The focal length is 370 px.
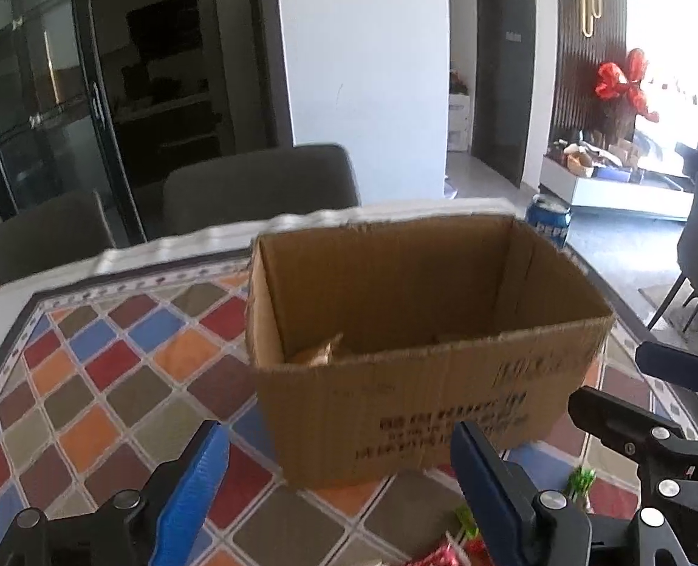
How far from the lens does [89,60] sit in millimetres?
977

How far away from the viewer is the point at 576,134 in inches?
79.31

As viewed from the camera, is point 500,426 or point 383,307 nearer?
point 500,426

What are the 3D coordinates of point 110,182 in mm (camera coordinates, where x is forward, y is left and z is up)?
(1276, 967, 446)

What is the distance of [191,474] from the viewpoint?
0.079 meters

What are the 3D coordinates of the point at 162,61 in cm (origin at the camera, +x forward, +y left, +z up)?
(257.3, 159.3, 201.5)

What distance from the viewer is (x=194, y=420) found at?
31.4cm

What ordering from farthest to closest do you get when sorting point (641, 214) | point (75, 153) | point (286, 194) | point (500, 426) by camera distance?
1. point (641, 214)
2. point (75, 153)
3. point (286, 194)
4. point (500, 426)

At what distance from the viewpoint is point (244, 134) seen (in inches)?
55.88

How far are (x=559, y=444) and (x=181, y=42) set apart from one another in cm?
356.4

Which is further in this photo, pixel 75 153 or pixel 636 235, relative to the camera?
pixel 636 235

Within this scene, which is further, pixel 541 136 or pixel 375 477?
pixel 541 136

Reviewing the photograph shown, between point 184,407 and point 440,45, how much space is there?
1.372 m

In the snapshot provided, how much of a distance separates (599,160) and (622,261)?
0.646 m

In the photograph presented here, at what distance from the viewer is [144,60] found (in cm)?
252.6

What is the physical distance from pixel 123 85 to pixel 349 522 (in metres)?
3.703

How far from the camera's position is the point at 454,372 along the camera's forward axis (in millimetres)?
191

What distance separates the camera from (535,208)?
0.429m

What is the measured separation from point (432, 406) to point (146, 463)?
259mm

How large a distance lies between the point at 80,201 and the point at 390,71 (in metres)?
1.060

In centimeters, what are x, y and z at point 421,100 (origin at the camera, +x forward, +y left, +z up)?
(125.9, -27.0, 68.7)

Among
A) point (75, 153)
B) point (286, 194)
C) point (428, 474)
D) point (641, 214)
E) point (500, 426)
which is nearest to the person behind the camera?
point (500, 426)

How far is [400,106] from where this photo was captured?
49.63 inches
